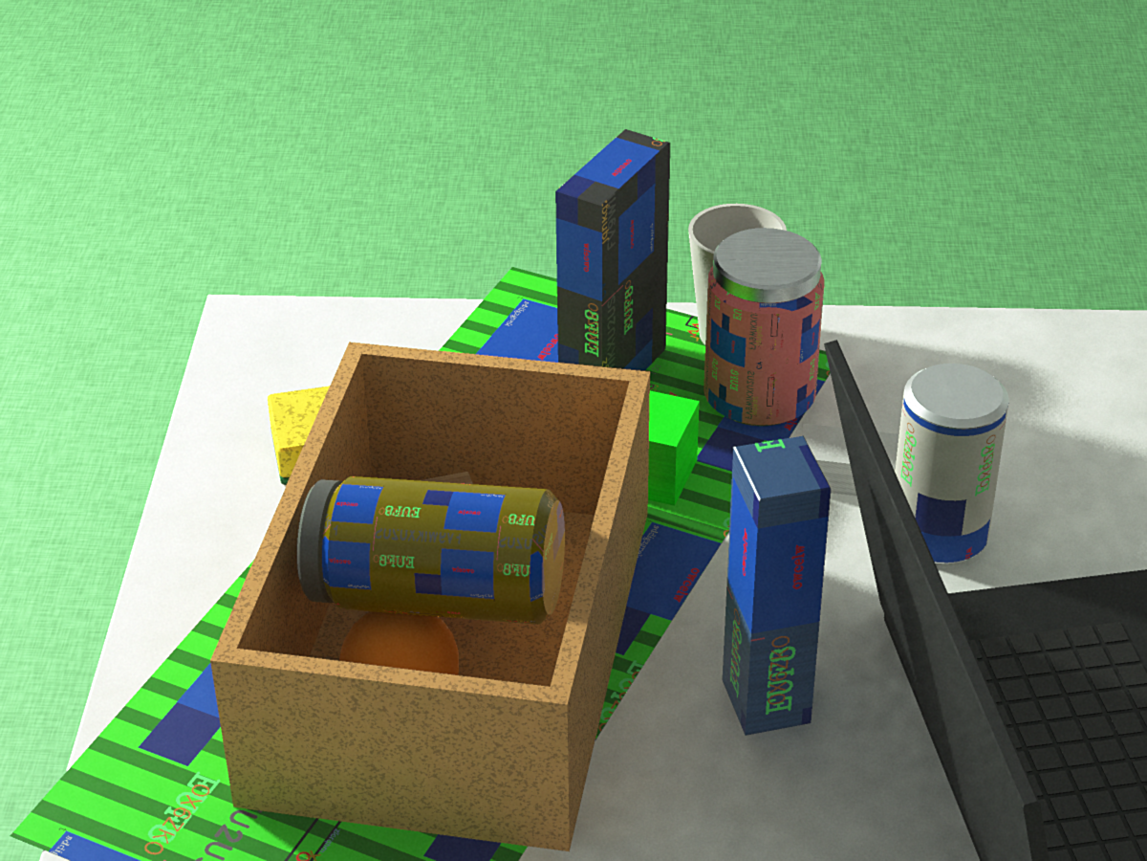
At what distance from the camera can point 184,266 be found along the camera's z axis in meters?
2.845

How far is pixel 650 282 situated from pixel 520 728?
0.462m

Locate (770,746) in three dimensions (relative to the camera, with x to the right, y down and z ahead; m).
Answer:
(0.119, 0.190, 1.304)

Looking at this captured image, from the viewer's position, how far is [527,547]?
1.224 m

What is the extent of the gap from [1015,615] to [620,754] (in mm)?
273

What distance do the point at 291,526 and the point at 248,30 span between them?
2.192m

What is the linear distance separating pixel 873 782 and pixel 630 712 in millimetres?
154

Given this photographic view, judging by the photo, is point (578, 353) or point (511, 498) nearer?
point (511, 498)

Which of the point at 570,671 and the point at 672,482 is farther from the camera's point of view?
the point at 672,482

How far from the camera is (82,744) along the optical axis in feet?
4.299

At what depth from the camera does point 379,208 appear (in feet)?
9.680

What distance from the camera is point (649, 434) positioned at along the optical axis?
57.28 inches

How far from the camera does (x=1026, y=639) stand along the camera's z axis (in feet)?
4.448

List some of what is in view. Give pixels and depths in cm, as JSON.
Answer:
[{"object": "jar", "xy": [432, 548], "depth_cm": 123.3}]

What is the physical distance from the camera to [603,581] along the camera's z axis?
1.269 m

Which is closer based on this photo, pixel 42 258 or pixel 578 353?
pixel 578 353

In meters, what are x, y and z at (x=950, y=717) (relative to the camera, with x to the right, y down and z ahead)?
(0.203, 0.155, 1.169)

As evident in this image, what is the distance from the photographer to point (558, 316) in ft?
4.992
